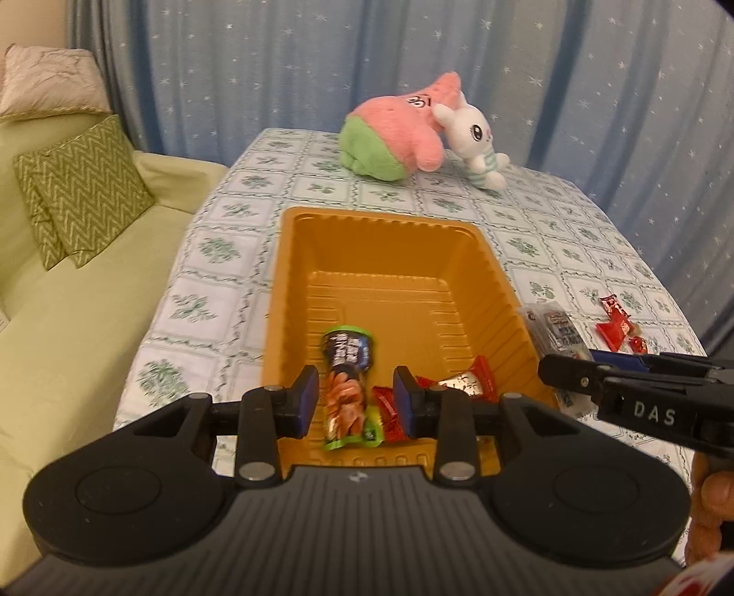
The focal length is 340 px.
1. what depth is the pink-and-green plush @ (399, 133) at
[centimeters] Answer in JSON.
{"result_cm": 47.5}
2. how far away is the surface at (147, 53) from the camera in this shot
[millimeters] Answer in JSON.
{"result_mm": 800}
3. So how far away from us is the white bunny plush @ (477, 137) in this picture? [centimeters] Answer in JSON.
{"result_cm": 51.1}
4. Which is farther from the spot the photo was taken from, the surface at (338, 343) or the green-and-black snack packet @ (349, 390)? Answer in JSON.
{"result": "surface at (338, 343)"}
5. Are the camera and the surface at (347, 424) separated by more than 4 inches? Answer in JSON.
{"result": true}
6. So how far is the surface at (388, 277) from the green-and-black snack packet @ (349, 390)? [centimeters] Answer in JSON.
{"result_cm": 16.9}
